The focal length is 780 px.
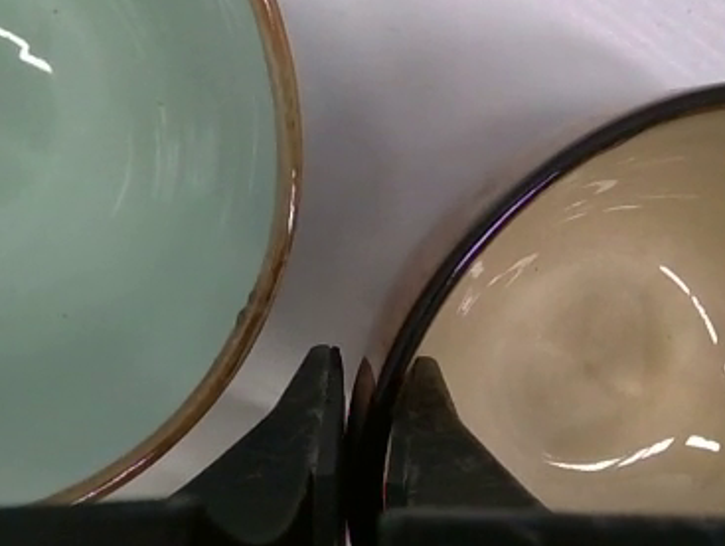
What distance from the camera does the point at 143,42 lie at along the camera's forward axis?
0.153 m

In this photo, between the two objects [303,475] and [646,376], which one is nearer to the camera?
[303,475]

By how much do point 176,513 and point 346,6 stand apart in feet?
0.465

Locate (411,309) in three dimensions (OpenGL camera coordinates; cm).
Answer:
(0.7, -0.5, -10.9)

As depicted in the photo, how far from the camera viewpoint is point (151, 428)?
121 mm

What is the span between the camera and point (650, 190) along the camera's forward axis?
0.156m

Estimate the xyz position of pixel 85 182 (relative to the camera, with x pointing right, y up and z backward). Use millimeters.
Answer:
(-57, 19, -165)

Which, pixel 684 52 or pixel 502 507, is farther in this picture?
pixel 684 52

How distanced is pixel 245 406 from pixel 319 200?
0.166ft

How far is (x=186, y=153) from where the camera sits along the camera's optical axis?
0.156m

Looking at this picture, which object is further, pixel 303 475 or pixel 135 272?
pixel 135 272

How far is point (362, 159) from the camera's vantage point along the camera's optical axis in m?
0.172

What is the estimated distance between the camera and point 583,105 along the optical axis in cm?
17.4

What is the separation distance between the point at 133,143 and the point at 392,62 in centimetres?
5.7

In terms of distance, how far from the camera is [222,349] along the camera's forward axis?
0.117 metres

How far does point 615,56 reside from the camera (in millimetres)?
172

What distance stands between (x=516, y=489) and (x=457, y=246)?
0.037m

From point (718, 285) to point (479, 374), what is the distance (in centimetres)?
5.7

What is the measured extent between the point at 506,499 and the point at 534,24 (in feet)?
0.397

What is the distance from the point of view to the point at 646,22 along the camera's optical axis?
0.171 metres

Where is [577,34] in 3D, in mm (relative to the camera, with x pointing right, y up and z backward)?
(48, 53, -170)
